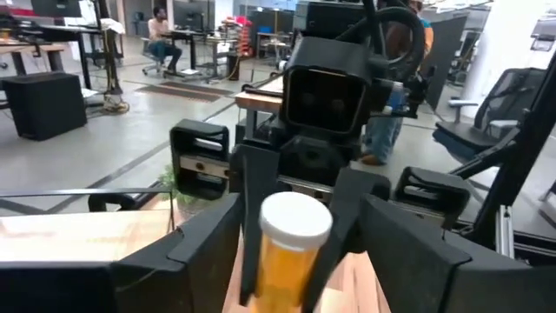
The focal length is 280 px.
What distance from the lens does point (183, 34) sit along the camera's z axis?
485.9 cm

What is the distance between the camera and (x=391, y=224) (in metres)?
0.080

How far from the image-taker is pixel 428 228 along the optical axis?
7.3 cm

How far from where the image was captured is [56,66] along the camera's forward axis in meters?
3.109

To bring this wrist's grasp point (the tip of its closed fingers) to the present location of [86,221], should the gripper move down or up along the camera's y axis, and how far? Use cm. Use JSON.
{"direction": "down", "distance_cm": 5.7}

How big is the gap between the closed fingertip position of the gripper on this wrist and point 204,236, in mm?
50

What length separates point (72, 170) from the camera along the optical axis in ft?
7.425

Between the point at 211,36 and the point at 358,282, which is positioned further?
the point at 211,36

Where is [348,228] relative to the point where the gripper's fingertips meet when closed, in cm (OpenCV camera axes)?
(2.5, 1.6, 3.4)

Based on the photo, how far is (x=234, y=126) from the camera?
11.158 ft

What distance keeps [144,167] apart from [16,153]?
3.746 feet

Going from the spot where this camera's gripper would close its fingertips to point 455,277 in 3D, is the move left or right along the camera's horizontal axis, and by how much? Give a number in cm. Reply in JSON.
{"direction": "right", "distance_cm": 2.6}

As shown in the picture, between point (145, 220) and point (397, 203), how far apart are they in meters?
0.305

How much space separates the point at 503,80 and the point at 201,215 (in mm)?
2896

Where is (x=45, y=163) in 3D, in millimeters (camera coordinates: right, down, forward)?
(-1963, 36, 2334)

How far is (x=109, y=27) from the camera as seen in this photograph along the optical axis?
373.8cm

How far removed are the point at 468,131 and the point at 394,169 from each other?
696 millimetres

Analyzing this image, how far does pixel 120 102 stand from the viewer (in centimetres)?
362.7

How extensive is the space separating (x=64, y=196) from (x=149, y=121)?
5.324 ft

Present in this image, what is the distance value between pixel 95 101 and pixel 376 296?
4.118 m

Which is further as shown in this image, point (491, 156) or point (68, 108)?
point (68, 108)

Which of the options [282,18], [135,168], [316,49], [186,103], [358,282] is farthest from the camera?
[282,18]

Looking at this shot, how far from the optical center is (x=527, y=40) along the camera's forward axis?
307.6 centimetres

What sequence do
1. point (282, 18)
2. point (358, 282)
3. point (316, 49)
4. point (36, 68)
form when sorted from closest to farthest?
point (316, 49) < point (358, 282) < point (36, 68) < point (282, 18)

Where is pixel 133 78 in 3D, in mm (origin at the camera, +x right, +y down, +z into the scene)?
(-2628, -1437, 5019)

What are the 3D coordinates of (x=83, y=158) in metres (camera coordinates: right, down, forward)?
(-1.734, -0.001, 2.468)

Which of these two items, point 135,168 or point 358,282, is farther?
point 135,168
